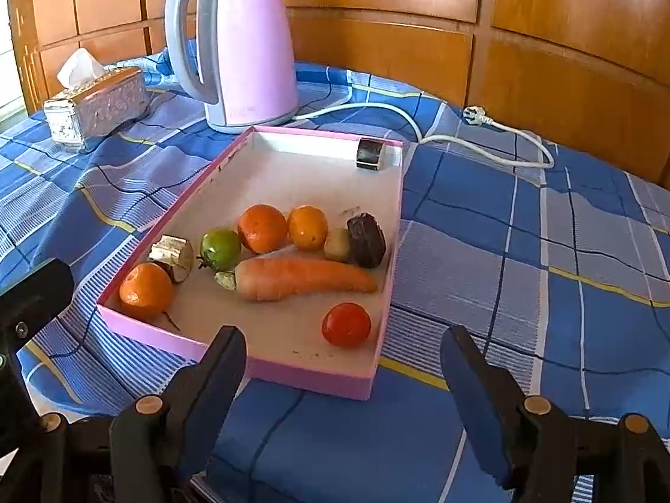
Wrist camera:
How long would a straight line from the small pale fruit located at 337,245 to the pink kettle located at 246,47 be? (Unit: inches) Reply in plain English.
The small pale fruit located at 337,245 and the pink kettle located at 246,47 sit about 12.3 in from each other.
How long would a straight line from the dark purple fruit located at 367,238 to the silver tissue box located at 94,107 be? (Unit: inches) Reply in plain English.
The dark purple fruit located at 367,238 and the silver tissue box located at 94,107 sit about 19.9 in from each other.
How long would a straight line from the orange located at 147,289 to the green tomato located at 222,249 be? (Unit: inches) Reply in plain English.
The orange located at 147,289 and the green tomato located at 222,249 sit about 2.6 in from each other.
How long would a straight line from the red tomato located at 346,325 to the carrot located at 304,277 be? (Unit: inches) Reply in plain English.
The red tomato located at 346,325 and the carrot located at 304,277 sit about 1.9 in from each other.
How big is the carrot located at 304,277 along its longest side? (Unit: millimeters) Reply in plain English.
Judging from the image, the carrot located at 304,277 is about 93 mm long.
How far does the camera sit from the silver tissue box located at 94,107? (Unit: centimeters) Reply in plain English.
The estimated depth of the silver tissue box located at 94,107 from the camera is 47.2 cm.
